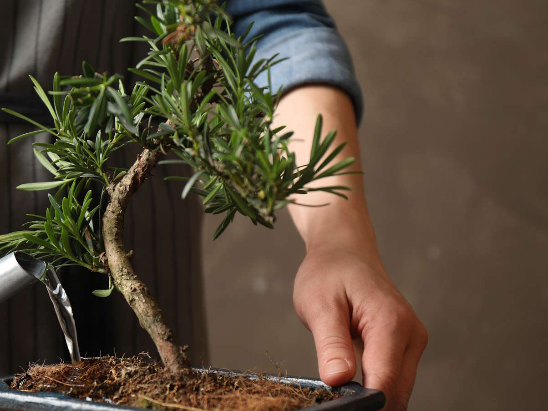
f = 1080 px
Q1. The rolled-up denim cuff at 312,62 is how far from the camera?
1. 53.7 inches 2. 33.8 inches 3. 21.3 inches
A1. 2

